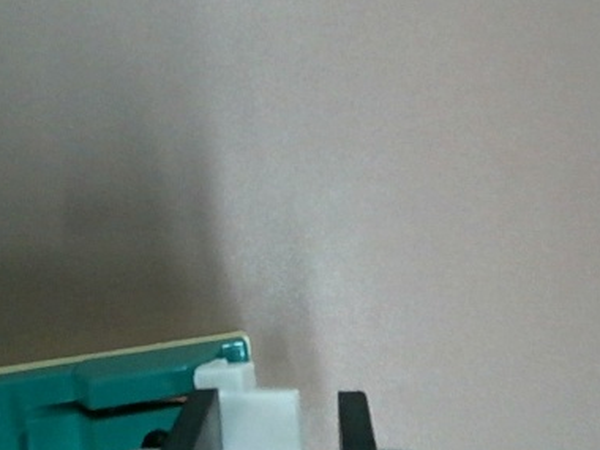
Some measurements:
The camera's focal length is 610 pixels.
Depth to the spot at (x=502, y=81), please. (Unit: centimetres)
24.3
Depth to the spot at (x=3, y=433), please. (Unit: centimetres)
17.7
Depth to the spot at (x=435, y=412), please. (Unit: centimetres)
23.0
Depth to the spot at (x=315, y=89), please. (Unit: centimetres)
22.9
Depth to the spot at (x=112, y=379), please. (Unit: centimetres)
17.0
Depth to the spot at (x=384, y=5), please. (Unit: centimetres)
23.6
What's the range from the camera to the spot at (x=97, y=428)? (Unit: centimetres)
16.8
